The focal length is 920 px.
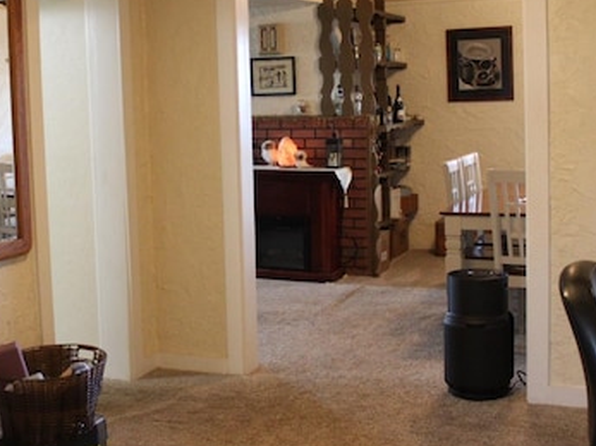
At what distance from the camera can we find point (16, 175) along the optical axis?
384cm

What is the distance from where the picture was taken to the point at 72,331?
4.88 meters

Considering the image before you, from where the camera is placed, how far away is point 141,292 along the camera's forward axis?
4.77 meters

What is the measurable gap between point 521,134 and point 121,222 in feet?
14.9

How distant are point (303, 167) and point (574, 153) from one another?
3.33 m

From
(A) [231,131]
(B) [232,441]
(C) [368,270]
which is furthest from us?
(C) [368,270]

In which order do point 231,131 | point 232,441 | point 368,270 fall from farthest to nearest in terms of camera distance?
point 368,270, point 231,131, point 232,441

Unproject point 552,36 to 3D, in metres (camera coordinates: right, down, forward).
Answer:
(1.07, -0.79, 3.93)

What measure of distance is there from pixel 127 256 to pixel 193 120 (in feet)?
2.52

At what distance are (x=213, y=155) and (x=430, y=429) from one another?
1694mm

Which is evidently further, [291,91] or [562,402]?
[291,91]

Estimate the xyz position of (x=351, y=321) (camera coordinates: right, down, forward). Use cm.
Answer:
(33, 61, 580)

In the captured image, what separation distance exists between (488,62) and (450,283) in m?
4.26

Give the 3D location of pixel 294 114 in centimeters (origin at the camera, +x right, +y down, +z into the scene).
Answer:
(-3, -89, 748)

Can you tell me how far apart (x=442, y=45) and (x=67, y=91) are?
445 cm

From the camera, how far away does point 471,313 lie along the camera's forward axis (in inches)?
168

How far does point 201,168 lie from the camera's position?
184 inches

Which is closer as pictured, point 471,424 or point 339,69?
point 471,424

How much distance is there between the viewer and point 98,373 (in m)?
3.61

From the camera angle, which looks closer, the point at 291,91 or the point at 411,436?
the point at 411,436

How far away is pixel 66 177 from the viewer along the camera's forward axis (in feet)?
15.4

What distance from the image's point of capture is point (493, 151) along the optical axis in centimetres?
817

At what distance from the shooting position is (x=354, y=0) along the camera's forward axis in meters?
7.25
